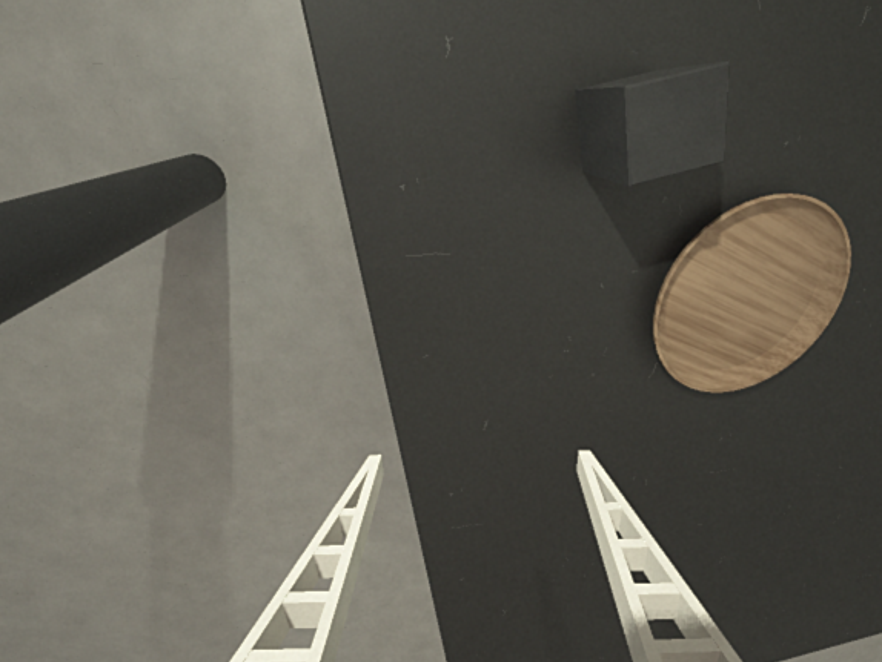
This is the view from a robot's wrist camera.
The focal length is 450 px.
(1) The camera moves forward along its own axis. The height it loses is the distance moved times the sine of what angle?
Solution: 64 deg
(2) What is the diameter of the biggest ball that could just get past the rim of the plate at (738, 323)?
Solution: 176mm
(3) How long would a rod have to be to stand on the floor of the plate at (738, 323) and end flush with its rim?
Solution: 13mm
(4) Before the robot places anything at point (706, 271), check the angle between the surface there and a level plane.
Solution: 0 deg
